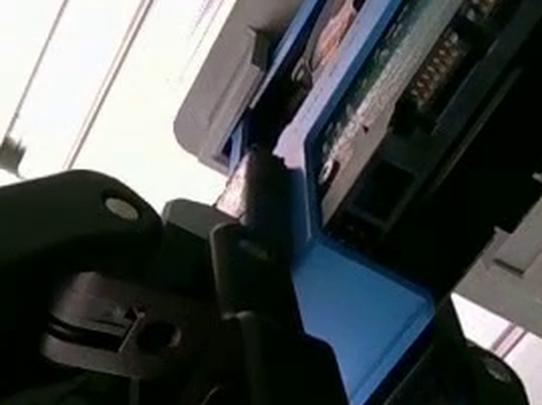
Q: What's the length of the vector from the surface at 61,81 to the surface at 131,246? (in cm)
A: About 17.8 centimetres apart.
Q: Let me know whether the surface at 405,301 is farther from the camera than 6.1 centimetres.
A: yes
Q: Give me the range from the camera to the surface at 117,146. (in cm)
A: 27.8 centimetres from the camera.
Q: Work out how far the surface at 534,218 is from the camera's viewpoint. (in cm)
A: It's about 27.2 centimetres away.
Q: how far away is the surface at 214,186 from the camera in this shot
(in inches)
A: 11.2 inches or so.
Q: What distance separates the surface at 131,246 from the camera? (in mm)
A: Maybe 105 millimetres.
